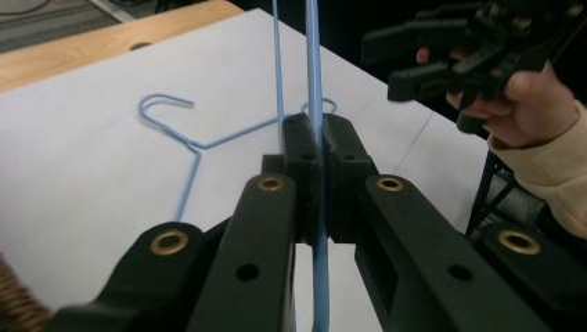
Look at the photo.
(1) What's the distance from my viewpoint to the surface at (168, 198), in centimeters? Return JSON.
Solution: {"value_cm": 29.6}
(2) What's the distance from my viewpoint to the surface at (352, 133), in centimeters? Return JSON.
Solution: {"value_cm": 10.4}
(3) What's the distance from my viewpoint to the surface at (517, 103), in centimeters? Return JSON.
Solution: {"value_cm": 25.9}
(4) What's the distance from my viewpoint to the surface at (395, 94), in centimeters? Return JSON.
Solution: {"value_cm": 21.8}
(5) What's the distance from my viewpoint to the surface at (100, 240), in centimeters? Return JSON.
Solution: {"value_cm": 25.5}
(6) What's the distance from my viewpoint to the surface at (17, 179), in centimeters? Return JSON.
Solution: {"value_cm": 27.0}
